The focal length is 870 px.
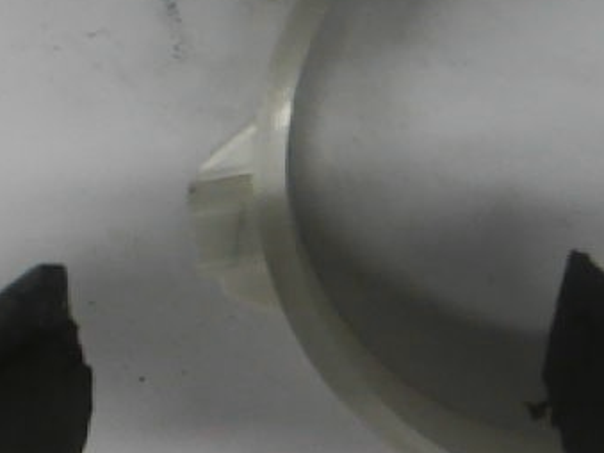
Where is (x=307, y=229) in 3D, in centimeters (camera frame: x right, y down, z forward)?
(0.1, 0.0, 16.6)

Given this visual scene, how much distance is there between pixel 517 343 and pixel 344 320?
0.033 meters

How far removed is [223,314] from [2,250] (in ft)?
0.142

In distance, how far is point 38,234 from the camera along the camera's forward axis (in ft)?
0.550

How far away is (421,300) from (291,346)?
0.026m

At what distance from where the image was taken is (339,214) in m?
0.166

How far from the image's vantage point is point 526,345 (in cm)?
17.0

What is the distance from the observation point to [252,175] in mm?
164

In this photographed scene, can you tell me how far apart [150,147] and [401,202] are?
0.048m

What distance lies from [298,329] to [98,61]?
6.3cm

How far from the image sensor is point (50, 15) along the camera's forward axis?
16.0 cm

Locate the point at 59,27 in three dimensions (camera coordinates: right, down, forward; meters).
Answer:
(-0.045, -0.037, 0.160)

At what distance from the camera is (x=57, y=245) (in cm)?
16.8

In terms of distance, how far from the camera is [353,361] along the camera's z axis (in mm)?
170

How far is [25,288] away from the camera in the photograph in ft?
0.368

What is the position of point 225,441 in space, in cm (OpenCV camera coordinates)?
(-1.5, 4.1, 17.5)

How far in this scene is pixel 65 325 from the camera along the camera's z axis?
115 millimetres
